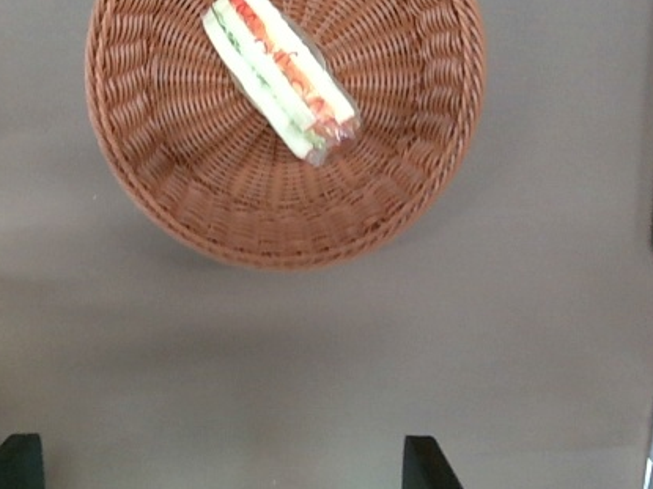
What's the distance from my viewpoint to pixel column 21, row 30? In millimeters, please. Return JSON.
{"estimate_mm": 465}

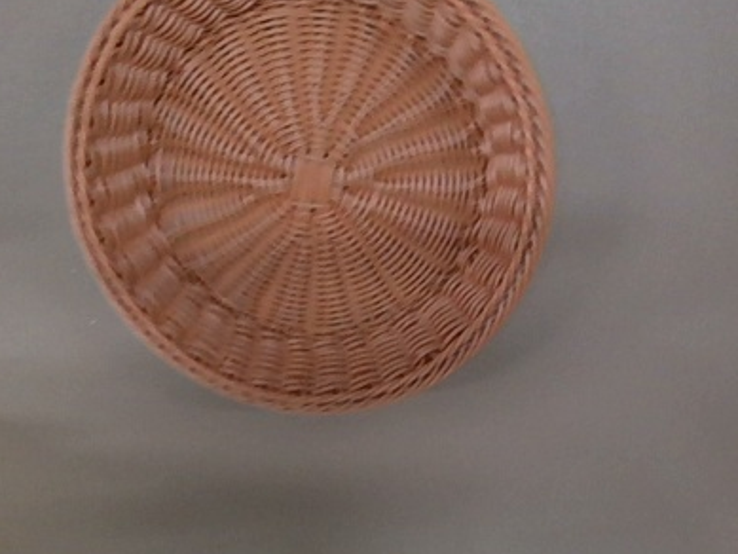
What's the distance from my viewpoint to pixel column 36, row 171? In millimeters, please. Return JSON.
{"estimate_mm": 509}

